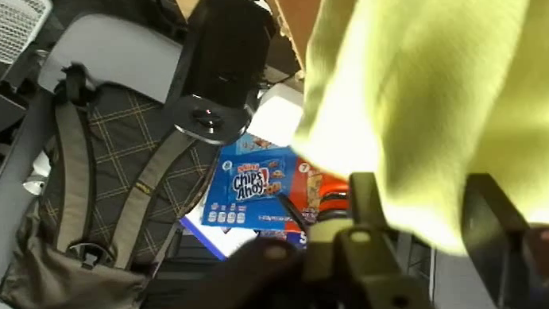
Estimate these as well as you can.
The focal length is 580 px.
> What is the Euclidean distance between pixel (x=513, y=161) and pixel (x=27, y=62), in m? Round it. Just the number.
1.5
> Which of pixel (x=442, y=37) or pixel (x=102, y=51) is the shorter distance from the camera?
pixel (x=442, y=37)
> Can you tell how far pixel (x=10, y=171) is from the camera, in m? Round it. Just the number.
1.4
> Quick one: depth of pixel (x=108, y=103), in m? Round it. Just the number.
1.4
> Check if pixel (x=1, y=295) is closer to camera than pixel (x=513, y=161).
No
